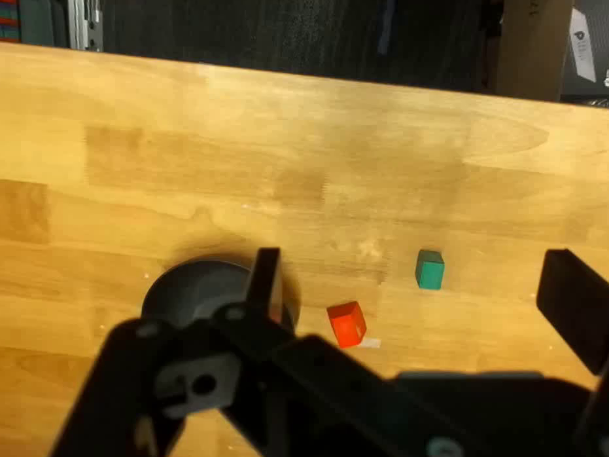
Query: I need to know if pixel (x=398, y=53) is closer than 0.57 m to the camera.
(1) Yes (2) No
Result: (2) No
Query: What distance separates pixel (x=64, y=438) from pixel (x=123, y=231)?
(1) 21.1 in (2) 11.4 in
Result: (1) 21.1 in
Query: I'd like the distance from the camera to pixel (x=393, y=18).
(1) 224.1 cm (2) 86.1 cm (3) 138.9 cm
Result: (3) 138.9 cm
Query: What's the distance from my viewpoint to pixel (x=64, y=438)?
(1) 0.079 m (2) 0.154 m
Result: (1) 0.079 m
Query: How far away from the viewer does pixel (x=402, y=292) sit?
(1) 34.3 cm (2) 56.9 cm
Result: (2) 56.9 cm
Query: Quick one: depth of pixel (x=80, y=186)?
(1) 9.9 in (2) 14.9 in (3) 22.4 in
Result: (3) 22.4 in
